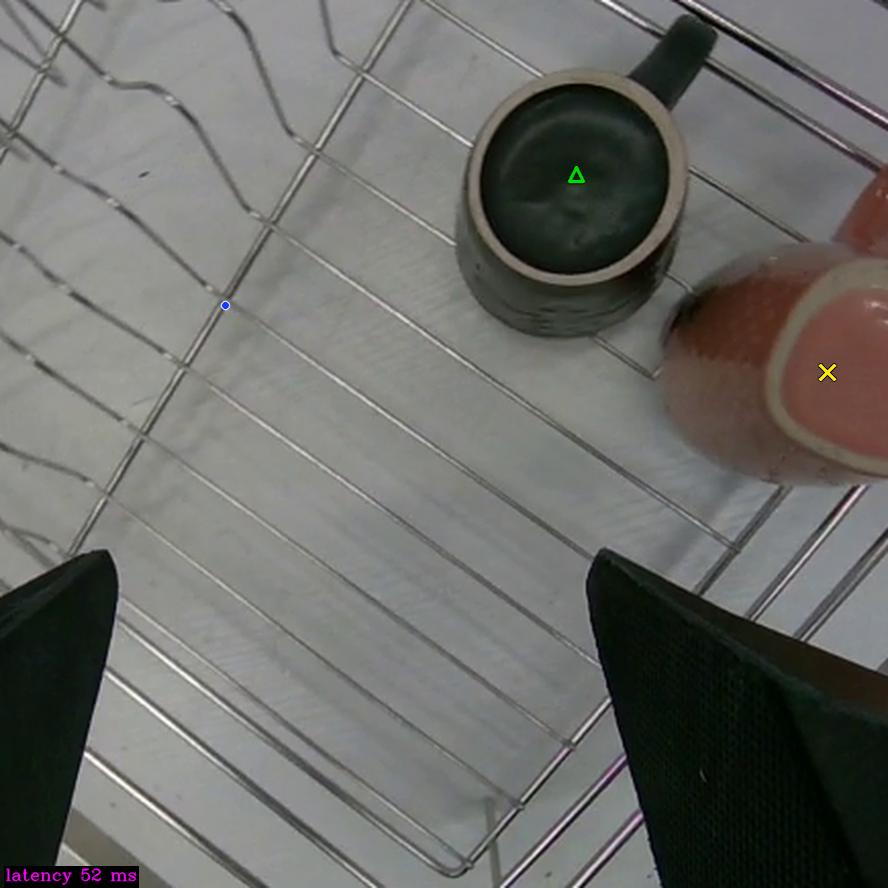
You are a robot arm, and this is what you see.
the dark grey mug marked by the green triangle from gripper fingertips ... 10.3 centimetres.
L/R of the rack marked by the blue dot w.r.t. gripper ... Left.
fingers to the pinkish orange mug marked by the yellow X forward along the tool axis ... 3.8 centimetres.
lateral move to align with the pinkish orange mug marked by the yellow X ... Right by 10.1 centimetres.
